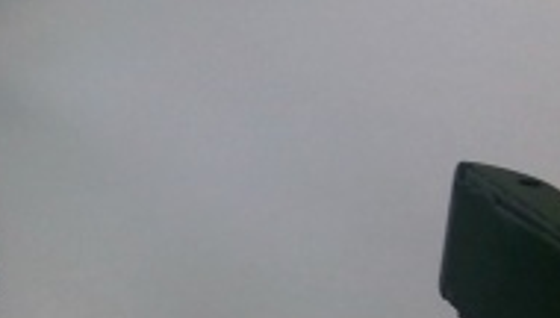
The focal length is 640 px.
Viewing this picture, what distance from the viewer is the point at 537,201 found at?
0.297ft

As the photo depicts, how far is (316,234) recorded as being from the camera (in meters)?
0.21

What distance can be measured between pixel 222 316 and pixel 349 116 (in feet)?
0.33

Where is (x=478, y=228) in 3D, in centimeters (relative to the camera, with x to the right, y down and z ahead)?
(2.7, 1.0, 9.6)

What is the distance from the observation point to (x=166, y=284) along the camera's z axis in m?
0.20

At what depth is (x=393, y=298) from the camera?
19.6 centimetres

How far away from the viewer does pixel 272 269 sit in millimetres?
203

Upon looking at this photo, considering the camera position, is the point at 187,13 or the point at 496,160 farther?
the point at 187,13

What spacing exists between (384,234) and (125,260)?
0.275ft

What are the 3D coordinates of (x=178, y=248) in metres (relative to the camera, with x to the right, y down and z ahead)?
(-0.034, 0.030, 0.208)

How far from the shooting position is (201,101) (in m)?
0.26

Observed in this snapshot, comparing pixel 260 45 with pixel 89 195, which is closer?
pixel 89 195

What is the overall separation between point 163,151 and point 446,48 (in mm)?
129

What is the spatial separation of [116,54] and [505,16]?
0.570 ft

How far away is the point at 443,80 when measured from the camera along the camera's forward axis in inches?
10.64

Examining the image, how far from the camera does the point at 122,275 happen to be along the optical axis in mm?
201

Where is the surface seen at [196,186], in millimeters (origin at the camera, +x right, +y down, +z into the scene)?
(-31, 10, 229)

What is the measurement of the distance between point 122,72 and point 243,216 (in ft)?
0.34

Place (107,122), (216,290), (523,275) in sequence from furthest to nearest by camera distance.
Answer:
(107,122) > (216,290) > (523,275)

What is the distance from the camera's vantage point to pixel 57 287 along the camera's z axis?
0.20 metres

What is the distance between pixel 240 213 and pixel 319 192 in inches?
1.12

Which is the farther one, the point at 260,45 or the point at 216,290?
the point at 260,45

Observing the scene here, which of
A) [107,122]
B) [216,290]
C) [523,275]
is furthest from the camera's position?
[107,122]
